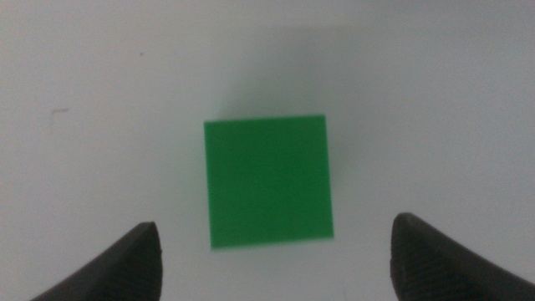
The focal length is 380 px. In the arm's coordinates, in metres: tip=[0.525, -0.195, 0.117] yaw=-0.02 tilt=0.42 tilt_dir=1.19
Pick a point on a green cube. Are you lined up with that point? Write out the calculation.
Green cube: pixel (267, 181)
Where the gripper would land: (264, 229)
Error right in the image ≈ 0.002 m
Error up in the image ≈ 0.020 m
Image right, in the arm's axes = (cos(yaw), sin(yaw)) = (cos(-0.02), sin(-0.02)) = (1.000, -0.020)
Image up, in the arm's axes = (-sin(yaw), cos(yaw)) = (0.020, 1.000)
Move = error right × image right + error up × image up = 0.002 × (1.000, -0.020) + 0.020 × (0.020, 1.000) = (0.002, 0.020) m
Target = tip + move = (0.525, -0.195) + (0.002, 0.020) = (0.527, -0.175) m
Length of the move = √(0.002² + 0.020²) = 0.02010 m
Lined up (within 0.02 m)? 0.02010 ≥ 0.02, so no
